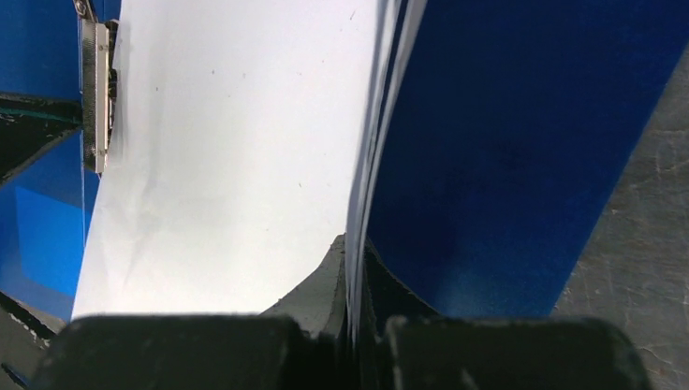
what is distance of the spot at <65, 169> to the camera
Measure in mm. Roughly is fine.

252 millimetres.

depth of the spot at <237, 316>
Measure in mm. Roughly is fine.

34 millimetres.

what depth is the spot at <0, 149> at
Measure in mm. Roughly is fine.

193 millimetres.

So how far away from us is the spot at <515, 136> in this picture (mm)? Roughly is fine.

129 millimetres.

